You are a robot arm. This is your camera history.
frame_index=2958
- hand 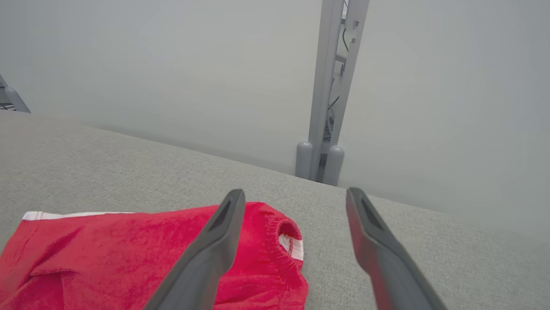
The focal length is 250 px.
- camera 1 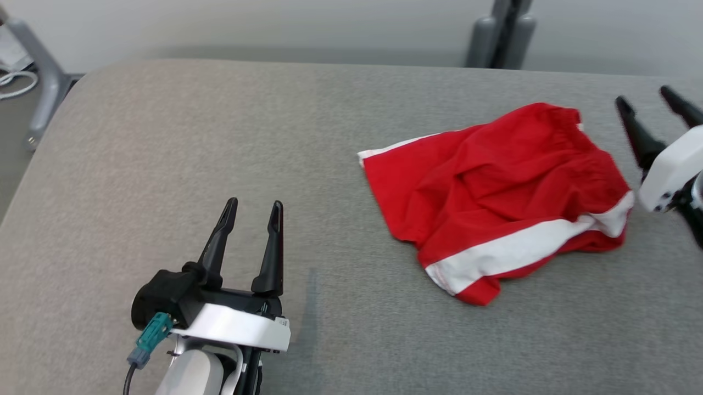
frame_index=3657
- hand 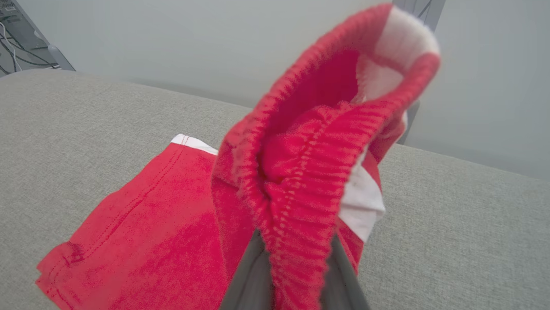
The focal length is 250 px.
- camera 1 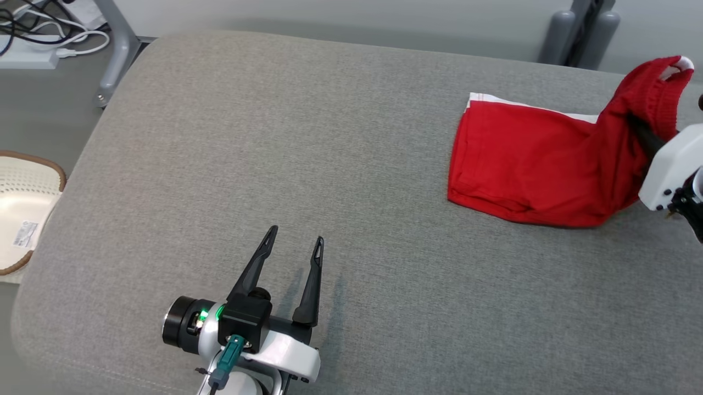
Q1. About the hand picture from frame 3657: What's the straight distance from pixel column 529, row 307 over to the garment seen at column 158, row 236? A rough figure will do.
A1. 11 inches

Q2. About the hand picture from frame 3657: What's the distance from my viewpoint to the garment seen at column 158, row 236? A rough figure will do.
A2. 8 inches

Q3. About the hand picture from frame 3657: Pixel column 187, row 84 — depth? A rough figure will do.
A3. 28 inches

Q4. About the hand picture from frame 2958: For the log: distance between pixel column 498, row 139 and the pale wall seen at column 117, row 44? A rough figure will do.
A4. 33 inches

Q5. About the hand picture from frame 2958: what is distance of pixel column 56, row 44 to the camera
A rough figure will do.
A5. 26 inches

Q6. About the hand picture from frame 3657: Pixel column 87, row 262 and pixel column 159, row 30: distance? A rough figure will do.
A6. 22 inches

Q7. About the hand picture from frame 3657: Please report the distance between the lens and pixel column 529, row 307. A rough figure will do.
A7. 6 inches

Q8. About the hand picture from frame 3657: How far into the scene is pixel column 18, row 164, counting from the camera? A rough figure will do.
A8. 11 inches

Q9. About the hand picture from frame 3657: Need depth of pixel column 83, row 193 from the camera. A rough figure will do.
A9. 10 inches

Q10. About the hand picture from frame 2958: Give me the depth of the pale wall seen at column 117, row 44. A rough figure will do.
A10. 24 inches

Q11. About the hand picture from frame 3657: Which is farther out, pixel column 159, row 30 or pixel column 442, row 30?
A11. pixel column 159, row 30

